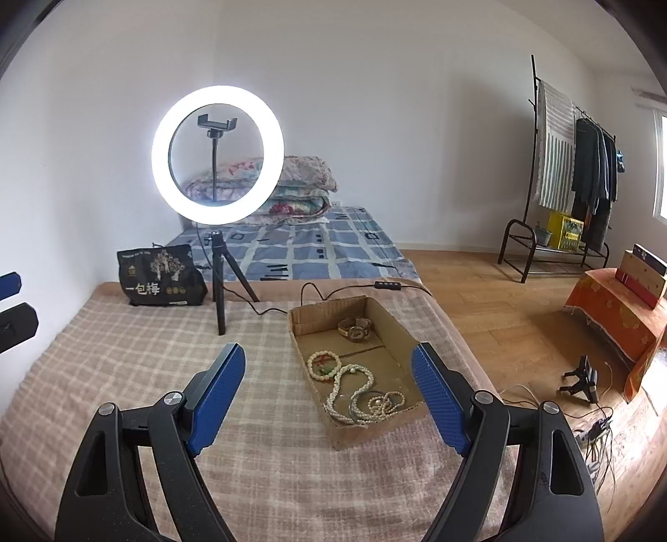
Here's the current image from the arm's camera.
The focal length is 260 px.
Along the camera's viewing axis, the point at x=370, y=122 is 141 centimetres out.
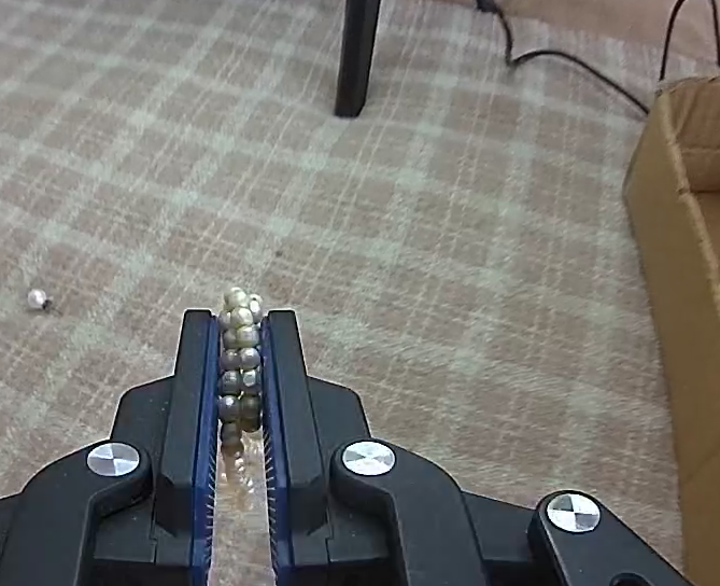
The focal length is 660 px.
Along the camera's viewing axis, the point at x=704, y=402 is 20 centimetres out.
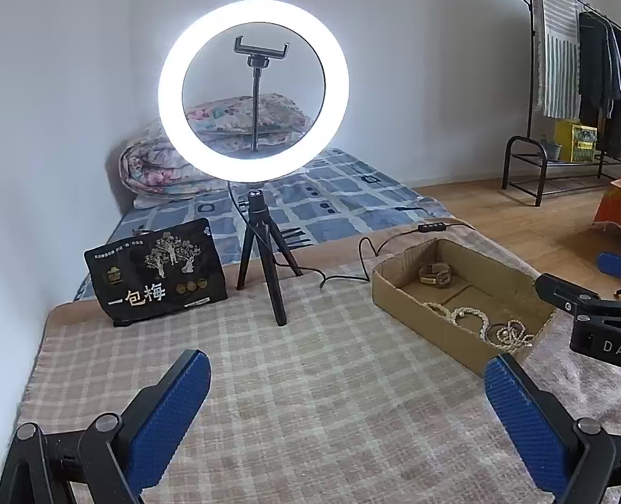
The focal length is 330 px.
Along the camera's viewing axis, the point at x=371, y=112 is 168 centimetres out.
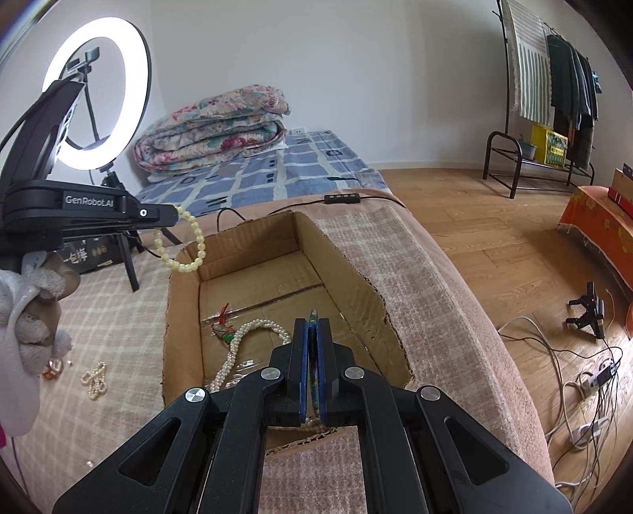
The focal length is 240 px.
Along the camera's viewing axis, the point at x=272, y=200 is 54 centimetres out.
